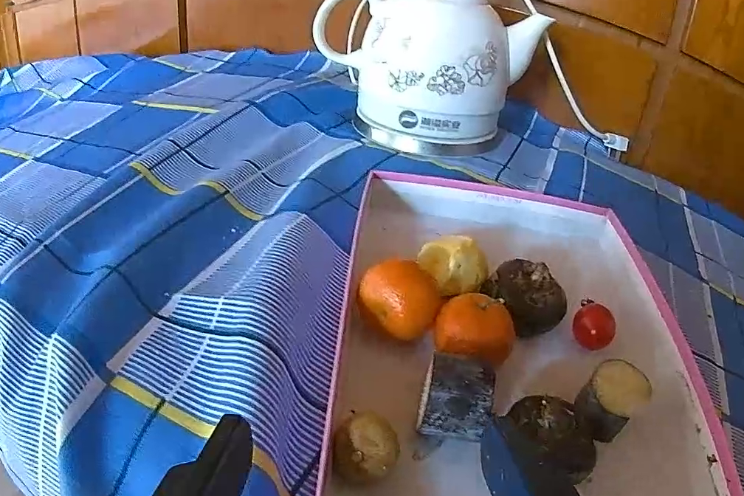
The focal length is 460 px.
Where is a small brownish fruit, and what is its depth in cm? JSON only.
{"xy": [364, 446], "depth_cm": 16.3}
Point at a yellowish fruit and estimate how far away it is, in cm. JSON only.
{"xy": [452, 265], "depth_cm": 23.8}
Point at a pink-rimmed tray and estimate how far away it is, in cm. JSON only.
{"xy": [627, 290], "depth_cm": 27.2}
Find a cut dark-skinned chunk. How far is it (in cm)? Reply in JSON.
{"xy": [456, 394], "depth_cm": 17.2}
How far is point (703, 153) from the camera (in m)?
0.446
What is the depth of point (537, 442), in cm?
16.8
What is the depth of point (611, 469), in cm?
18.3
